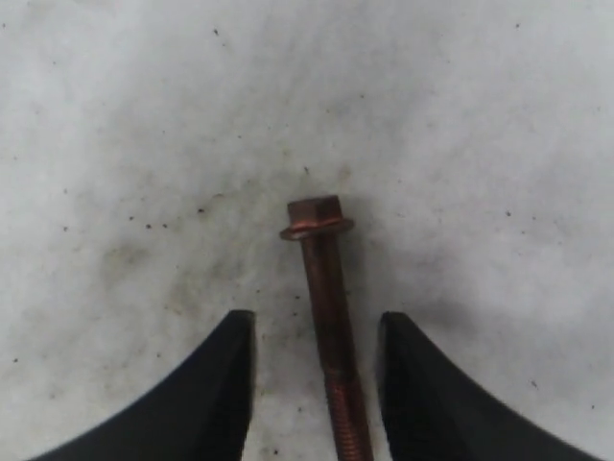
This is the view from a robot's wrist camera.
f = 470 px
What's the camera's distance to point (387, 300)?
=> Approximately 13.4 cm.
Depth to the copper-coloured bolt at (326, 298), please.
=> Approximately 12.4 cm.
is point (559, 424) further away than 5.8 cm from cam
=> Yes.
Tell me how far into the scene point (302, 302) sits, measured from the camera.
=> Approximately 13.5 cm.
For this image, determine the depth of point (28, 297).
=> Approximately 13.8 cm.
